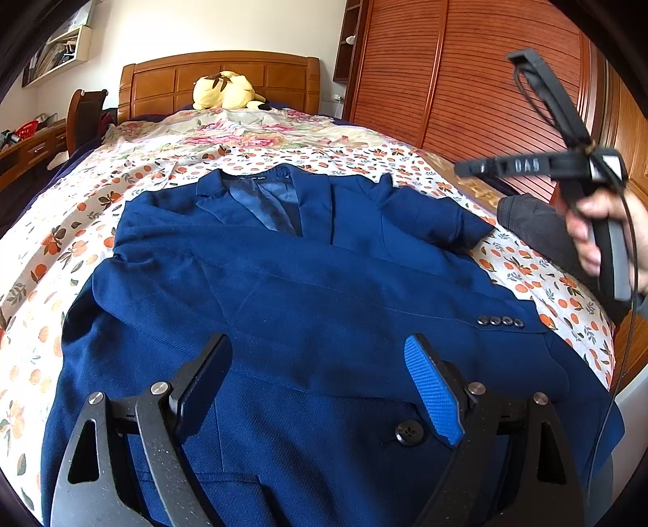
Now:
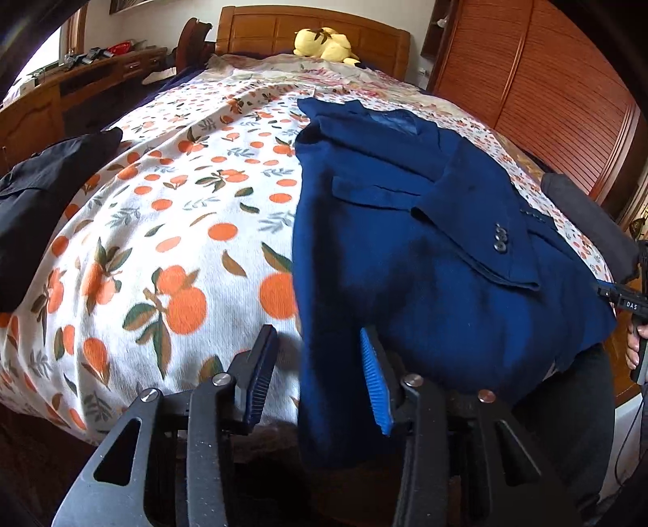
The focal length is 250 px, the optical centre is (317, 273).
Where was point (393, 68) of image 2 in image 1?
[304, 101]
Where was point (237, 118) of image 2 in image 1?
[50, 266]
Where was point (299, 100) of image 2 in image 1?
[127, 203]
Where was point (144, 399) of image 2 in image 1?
on the gripper
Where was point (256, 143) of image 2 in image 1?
[43, 331]
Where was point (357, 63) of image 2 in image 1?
[261, 105]
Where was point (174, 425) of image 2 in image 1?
on the gripper
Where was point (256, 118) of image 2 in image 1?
[66, 260]
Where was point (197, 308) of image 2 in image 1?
out of view
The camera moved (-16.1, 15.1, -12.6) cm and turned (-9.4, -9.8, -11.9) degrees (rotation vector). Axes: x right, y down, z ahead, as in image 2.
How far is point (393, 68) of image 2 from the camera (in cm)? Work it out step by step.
Match in image 1: (304, 101)
Lens distortion: too large to triangulate
Depth ≈ 133.9 cm
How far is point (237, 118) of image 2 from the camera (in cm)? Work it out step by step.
Match in image 1: (50, 266)
Lens distortion: too large to triangulate
Depth ≈ 34.8 cm
